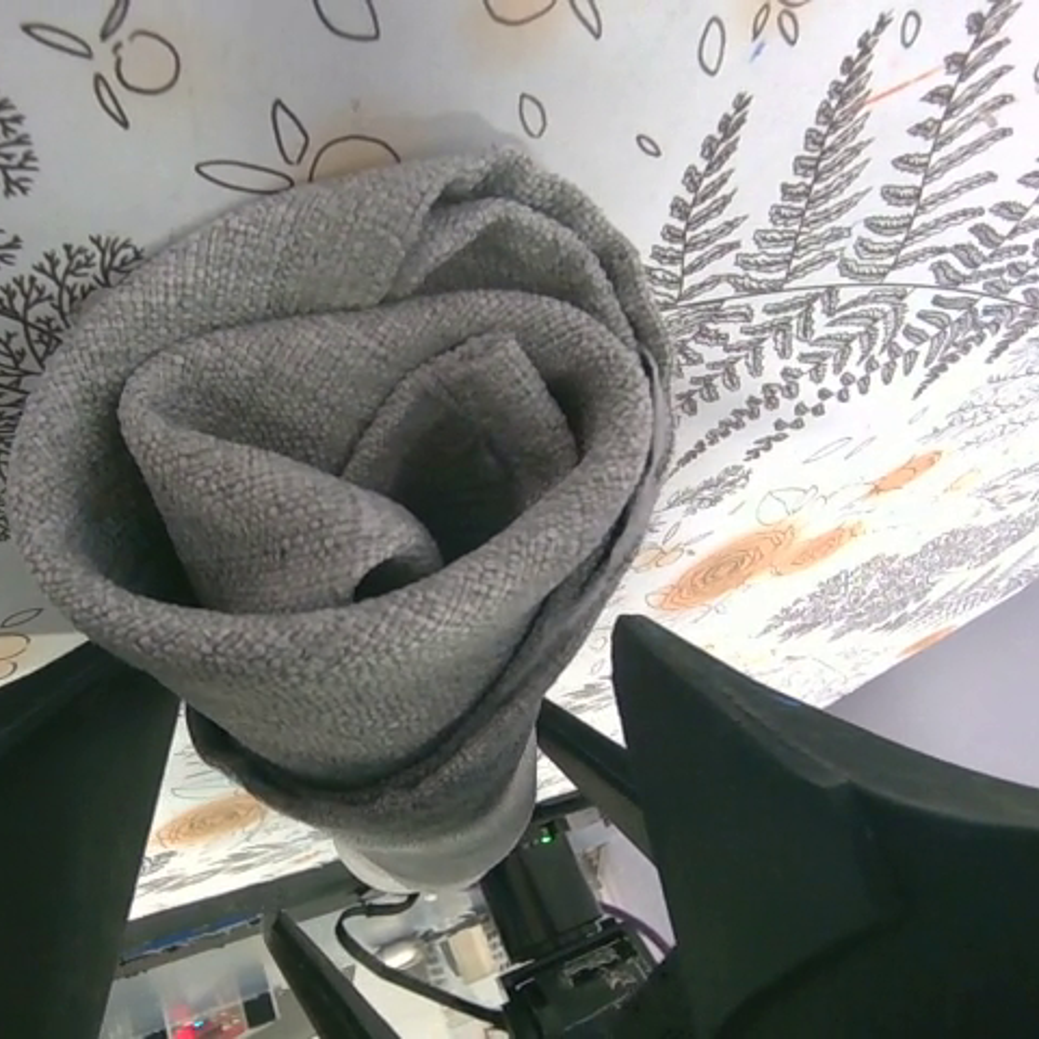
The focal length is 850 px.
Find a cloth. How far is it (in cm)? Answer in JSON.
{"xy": [349, 628], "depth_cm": 7.4}
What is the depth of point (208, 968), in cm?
54.1
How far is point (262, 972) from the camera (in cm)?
67.8
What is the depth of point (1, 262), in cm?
8.2
